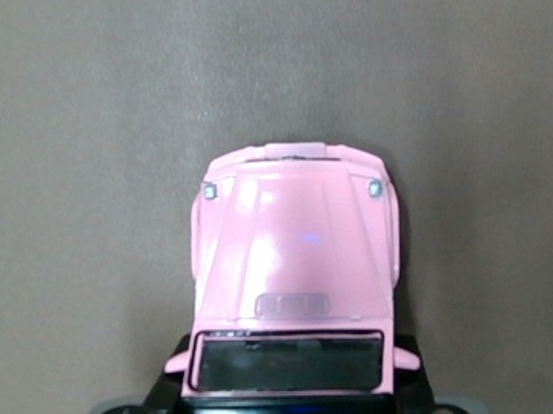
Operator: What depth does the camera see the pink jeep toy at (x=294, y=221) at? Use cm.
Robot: 13.7
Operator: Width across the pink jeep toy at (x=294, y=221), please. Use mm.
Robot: 48
